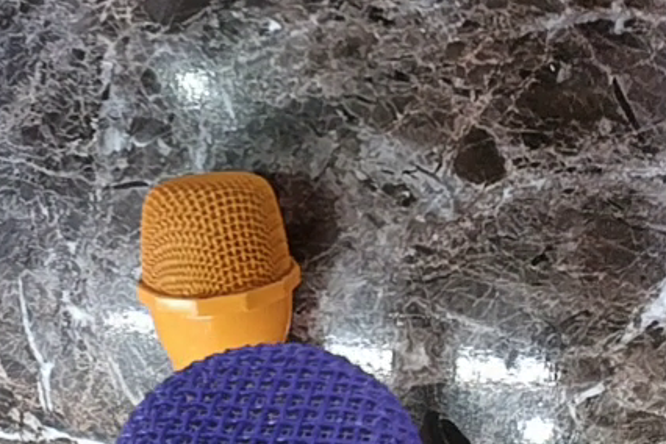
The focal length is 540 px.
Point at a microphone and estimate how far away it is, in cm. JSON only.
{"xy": [219, 269], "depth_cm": 14.0}
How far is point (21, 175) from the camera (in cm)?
22.1
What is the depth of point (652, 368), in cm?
14.0
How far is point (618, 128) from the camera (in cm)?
14.0
